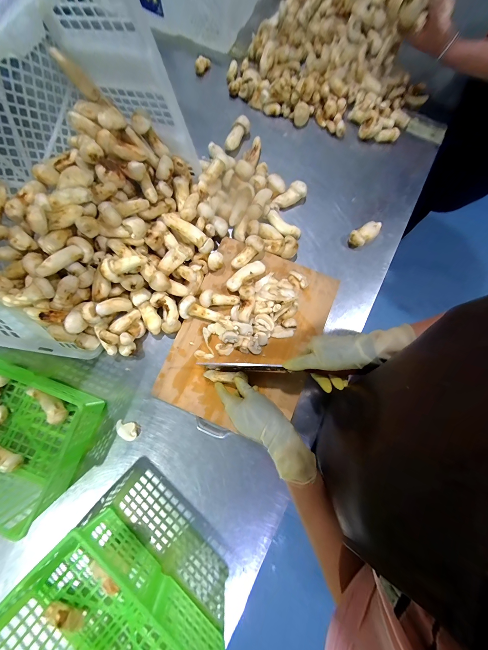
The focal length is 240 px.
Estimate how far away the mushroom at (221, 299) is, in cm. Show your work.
Edges: (198, 299), (239, 297)
Real size ~ 8.4 cm
Apparent size = sqrt((239 - 198)**2 + (299 - 297)**2) = 41 px
Distance = focal length * real size / apparent size = 240 * 8.4 / 41 = 49.2 cm
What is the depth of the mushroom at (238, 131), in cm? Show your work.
Edges: (247, 117), (229, 152)
Real size ~ 9.9 cm
Apparent size = sqrt((247 - 229)**2 + (152 - 117)**2) = 39 px
Distance = focal length * real size / apparent size = 240 * 9.9 / 39 = 60.9 cm
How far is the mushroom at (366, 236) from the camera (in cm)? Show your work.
Edges: (347, 243), (382, 224)
Real size ~ 9.0 cm
Apparent size = sqrt((382 - 347)**2 + (243 - 224)**2) = 40 px
Distance = focal length * real size / apparent size = 240 * 9.0 / 40 = 54.0 cm
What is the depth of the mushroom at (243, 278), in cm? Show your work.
Edges: (226, 287), (264, 264)
Real size ~ 9.4 cm
Apparent size = sqrt((264 - 226)**2 + (287 - 264)**2) = 44 px
Distance = focal length * real size / apparent size = 240 * 9.4 / 44 = 51.3 cm
